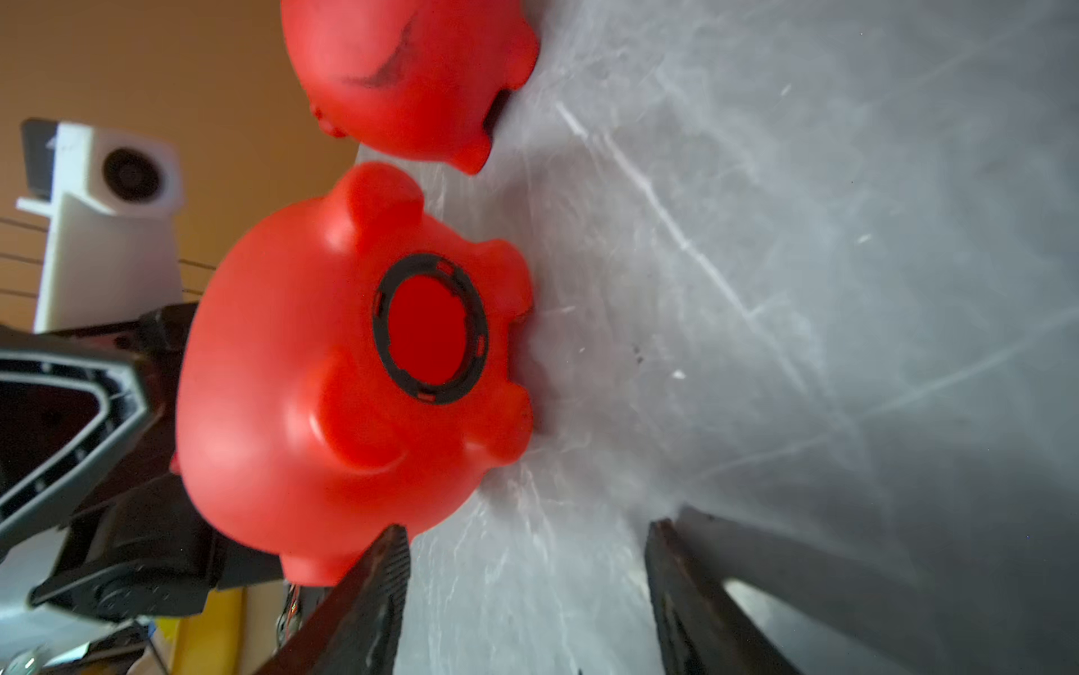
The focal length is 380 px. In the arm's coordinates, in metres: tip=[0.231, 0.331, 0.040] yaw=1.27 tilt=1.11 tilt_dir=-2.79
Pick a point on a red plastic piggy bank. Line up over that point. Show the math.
Red plastic piggy bank: at (350, 406)
Spot straight below the gripper: (602, 535)
Offset right in the picture ≈ -0.023 m
Offset up in the picture ≈ 0.031 m
Picture right, in the arm's axes = (cos(yaw), sin(yaw)) = (cos(1.27), sin(1.27)) = (0.296, 0.955)
Picture up, in the arm's axes = (-sin(yaw), cos(yaw)) = (-0.955, 0.296)
Move = offset right · picture right + offset up · picture up = -0.023 · (0.296, 0.955) + 0.031 · (-0.955, 0.296) = (-0.036, -0.013) m
New position = tip + move = (0.231, 0.331) + (-0.036, -0.013) = (0.195, 0.318) m
Distance to move = √((-0.036)² + (-0.013)²) = 0.038 m
Lined up before moving (within 0.02 m)? 0.038 ≥ 0.02, so no
